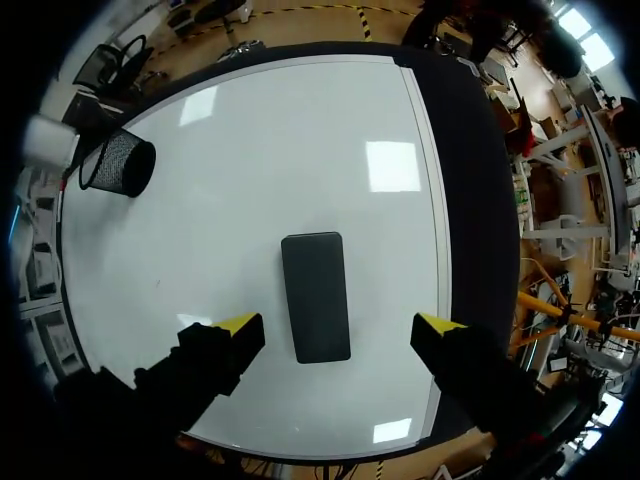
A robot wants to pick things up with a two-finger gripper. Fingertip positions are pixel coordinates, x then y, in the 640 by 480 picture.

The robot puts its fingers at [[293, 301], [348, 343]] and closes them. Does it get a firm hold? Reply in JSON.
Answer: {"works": false, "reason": "finger_hits_object"}

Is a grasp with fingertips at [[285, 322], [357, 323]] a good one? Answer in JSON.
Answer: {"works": true}

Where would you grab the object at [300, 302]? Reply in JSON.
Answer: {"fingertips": [[281, 297], [356, 291]]}

